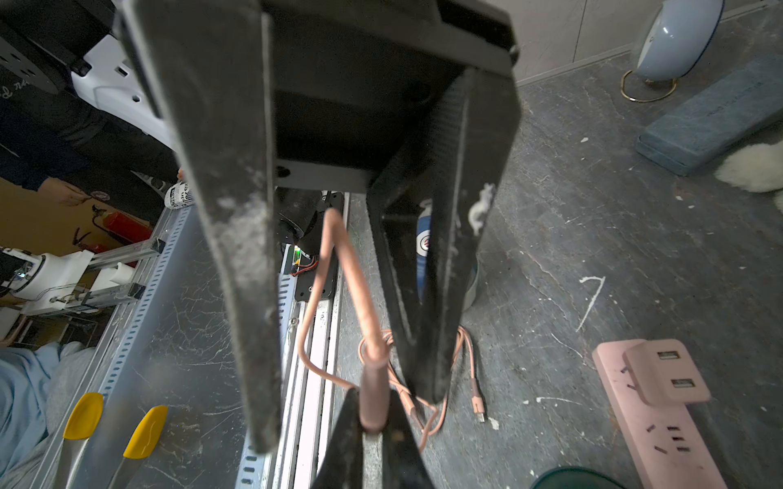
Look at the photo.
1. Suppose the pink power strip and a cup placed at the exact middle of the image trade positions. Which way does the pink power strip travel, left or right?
left
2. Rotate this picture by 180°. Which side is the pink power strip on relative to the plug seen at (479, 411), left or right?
left
